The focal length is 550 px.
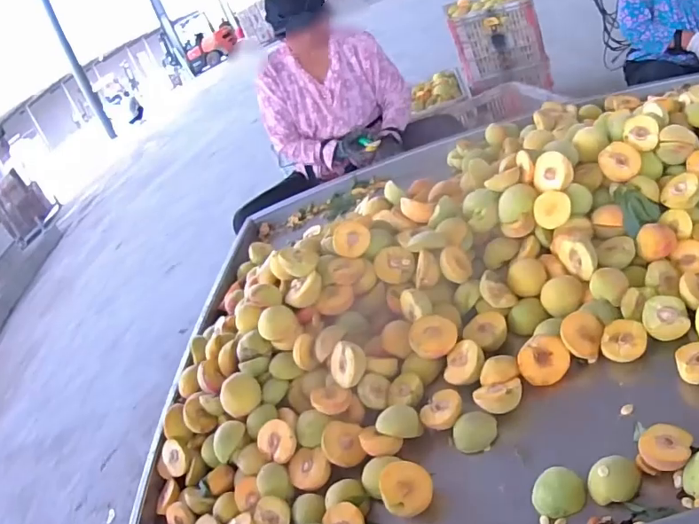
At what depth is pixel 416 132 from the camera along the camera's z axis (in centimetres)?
151.7

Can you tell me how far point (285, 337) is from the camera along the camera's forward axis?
840mm

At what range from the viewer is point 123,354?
8.110 ft

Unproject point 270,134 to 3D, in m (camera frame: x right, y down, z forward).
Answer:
(-0.255, -0.386, 1.626)

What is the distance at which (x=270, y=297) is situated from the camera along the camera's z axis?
34.15 inches

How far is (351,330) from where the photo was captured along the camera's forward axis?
865mm

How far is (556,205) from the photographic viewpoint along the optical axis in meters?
0.779

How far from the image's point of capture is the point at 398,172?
142.4 cm

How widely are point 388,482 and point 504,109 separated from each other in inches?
64.94

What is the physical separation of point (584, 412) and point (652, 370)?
0.350 feet

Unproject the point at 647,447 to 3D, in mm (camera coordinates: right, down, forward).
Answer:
(306, 193, 482)

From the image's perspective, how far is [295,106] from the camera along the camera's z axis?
1610mm

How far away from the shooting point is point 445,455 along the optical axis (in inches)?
25.96

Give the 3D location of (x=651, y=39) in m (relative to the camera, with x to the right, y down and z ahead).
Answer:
(0.858, -0.739, 1.411)
